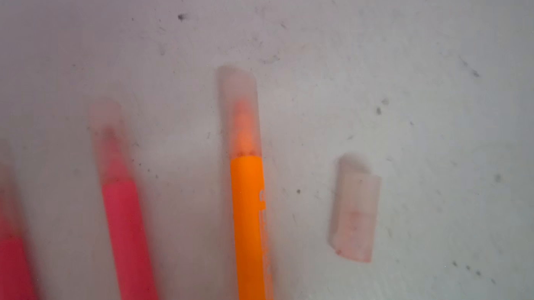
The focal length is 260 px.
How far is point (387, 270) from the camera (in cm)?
11.9
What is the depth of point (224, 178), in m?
0.124
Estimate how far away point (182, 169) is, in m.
0.125
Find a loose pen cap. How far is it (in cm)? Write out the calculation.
Location: (354, 215)
Edge pixels: (336, 213), (376, 218)
Size in the image = √((376 − 336)² + (218 − 213)²) = 40 px
Actual size ≈ 1.9 cm
Depth = focal length × actual size ÷ size in the image = 260 × 1.9 ÷ 40 = 12.3 cm
